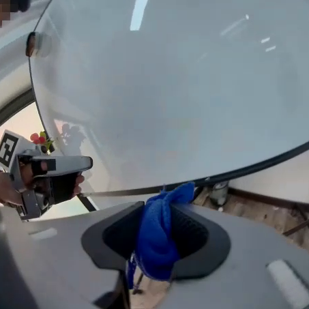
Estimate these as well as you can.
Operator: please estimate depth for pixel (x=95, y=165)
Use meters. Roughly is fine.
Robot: Looks like 0.28 m.
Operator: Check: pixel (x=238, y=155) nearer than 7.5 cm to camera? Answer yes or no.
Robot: No
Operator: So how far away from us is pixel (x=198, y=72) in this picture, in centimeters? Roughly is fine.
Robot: That's 12 cm.
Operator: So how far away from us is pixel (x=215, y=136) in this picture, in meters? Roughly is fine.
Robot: Somewhere near 0.15 m.
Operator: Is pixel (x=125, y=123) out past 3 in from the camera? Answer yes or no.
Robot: Yes
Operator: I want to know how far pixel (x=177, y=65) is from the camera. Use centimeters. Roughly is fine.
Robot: 12 cm or so.
